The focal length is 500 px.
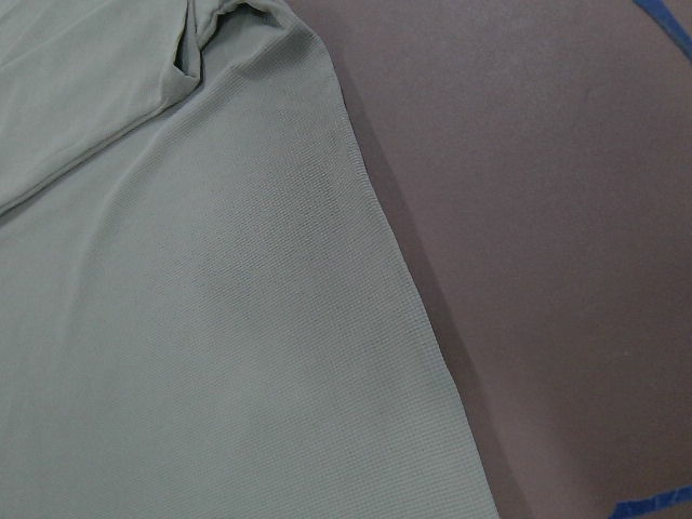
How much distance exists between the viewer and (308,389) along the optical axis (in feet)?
0.918

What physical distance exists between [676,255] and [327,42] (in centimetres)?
23.2

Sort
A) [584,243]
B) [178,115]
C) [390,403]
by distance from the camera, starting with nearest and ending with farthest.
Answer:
[584,243], [390,403], [178,115]

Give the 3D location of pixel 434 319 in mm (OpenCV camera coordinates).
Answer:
(45, 32, 260)

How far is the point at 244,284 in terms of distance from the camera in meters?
0.310

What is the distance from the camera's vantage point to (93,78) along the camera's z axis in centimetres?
40.2

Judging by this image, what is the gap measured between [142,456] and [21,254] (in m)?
0.204

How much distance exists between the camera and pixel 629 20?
0.247m

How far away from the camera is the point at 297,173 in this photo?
309 mm

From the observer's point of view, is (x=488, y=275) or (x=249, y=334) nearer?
(x=488, y=275)

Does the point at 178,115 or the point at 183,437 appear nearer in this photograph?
the point at 183,437

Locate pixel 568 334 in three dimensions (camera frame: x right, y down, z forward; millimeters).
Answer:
(103, 36, 233)

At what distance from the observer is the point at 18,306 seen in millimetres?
393

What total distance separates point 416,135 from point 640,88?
0.365 ft

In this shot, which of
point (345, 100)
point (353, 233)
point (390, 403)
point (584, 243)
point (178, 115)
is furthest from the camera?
point (178, 115)

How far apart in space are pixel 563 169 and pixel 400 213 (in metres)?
0.086

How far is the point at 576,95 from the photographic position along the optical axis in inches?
9.90

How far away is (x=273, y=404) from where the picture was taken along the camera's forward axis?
28.7 cm

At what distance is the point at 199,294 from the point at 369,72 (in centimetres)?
17.5

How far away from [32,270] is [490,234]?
1.151 ft

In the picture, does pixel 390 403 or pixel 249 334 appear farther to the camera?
pixel 249 334

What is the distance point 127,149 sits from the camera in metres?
0.376

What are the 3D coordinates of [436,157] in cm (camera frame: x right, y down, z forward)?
(4.9, -5.5, 27.6)
